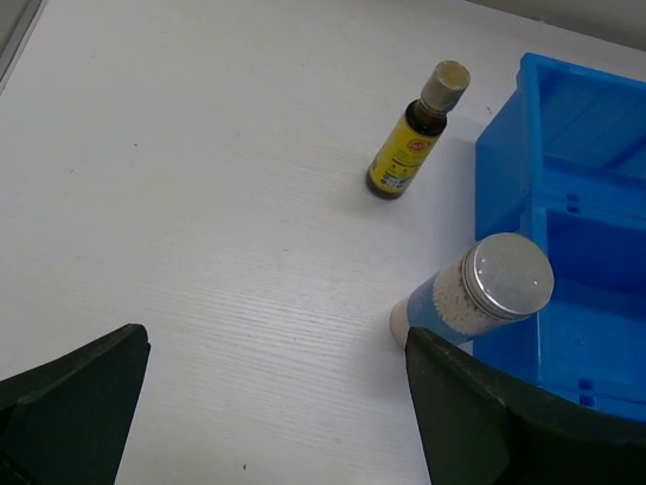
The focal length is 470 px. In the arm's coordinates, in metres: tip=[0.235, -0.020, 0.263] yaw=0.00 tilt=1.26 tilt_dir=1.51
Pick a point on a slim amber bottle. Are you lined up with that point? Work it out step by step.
Slim amber bottle: at (422, 125)
Spot straight below the gripper: (229, 413)
Offset right in the picture: about 0.138 m
Offset up in the picture: about 0.218 m
Picture right, in the arm's axes = (cos(yaw), sin(yaw)) = (cos(0.00), sin(0.00)) = (1.000, 0.000)
Picture up, in the arm's axes = (-sin(yaw), cos(yaw)) = (0.000, 1.000)
Move = offset right * picture right + offset up * picture up = 0.138 * (1.000, 0.000) + 0.218 * (0.000, 1.000) = (0.138, 0.218) m
Goal = tip + move = (0.235, -0.020) + (0.138, 0.218) = (0.373, 0.198) m
Distance to move = sqrt(0.138^2 + 0.218^2) = 0.258 m
Lined up (within 0.02 m)? 0.258 >= 0.02, so no
